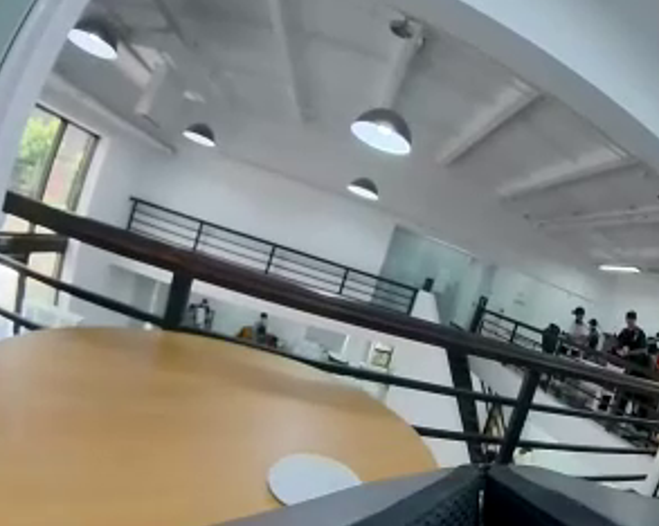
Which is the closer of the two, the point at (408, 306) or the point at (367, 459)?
the point at (367, 459)

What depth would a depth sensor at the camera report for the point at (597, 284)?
5.96 m

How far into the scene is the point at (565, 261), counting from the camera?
6.21 m

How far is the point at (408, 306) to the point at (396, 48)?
4.71 m

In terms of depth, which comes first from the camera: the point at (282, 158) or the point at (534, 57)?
the point at (534, 57)

